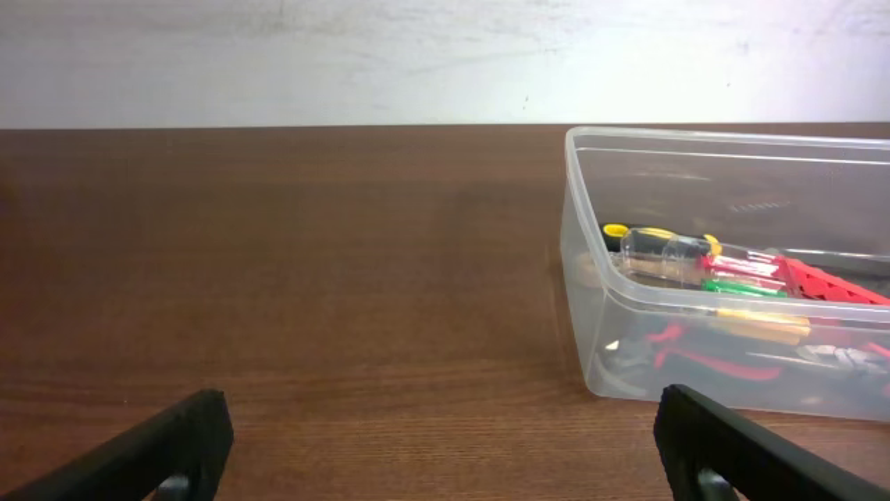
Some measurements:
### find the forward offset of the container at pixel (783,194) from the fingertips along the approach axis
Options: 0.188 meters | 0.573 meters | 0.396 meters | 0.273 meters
0.273 meters

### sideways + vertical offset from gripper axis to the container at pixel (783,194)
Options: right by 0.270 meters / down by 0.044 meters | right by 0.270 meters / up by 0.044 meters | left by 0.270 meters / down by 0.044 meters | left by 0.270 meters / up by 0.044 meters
right by 0.270 meters / down by 0.044 meters

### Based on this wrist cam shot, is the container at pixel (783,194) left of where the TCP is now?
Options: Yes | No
No

